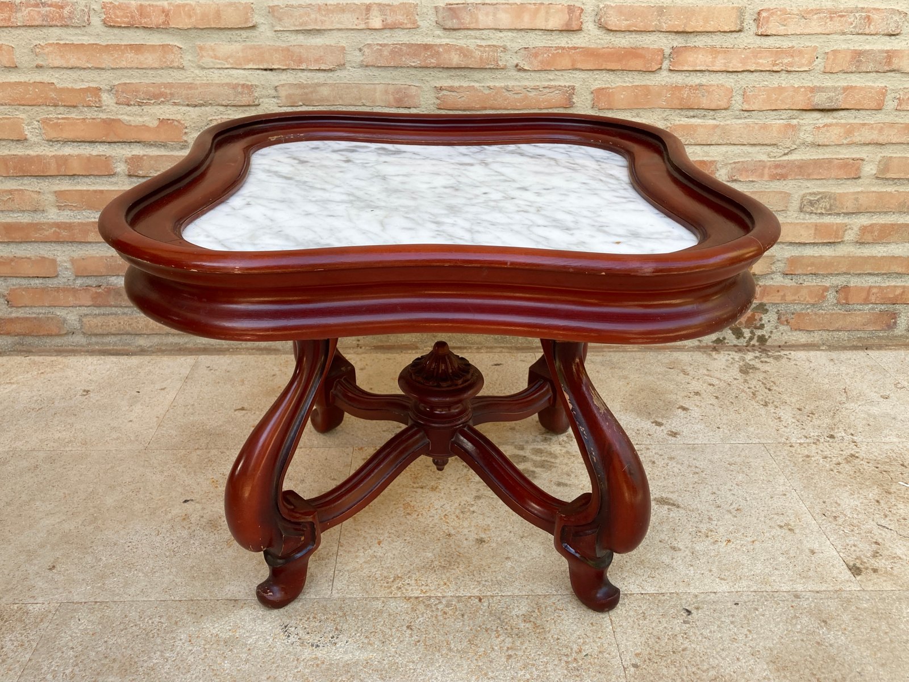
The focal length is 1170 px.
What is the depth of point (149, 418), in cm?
181.5
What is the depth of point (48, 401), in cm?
186.3
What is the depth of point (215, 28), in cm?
179.4
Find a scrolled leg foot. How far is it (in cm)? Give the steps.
Location: (593, 583)
Edges: (575, 557), (610, 610)
Apparent size = sqrt((610 - 575)^2 + (610 - 557)^2) = 64 px
Actual size ≈ 7.7 cm
Distance = focal length * actual size / apparent size = 1170 * 7.7 / 64 = 140.8 cm
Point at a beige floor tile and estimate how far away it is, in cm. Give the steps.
Location: (518, 557)
Edges: (340, 542), (816, 524)
Apparent size = sqrt((816 - 340)^2 + (542 - 524)^2) = 476 px
Actual size ≈ 63.3 cm
Distance = focal length * actual size / apparent size = 1170 * 63.3 / 476 = 155.6 cm
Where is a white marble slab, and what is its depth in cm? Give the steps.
Location: (437, 199)
Edges: (197, 217), (695, 236)
Apparent size = sqrt((695 - 197)^2 + (236 - 217)^2) = 498 px
Actual size ≈ 56.8 cm
Distance = focal length * actual size / apparent size = 1170 * 56.8 / 498 = 133.4 cm
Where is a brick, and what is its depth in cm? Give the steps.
Location: (742, 59)
Edges: (669, 59), (816, 55)
Apparent size = sqrt((816 - 669)^2 + (59 - 55)^2) = 147 px
Actual size ≈ 23.0 cm
Distance = focal length * actual size / apparent size = 1170 * 23.0 / 147 = 183.1 cm
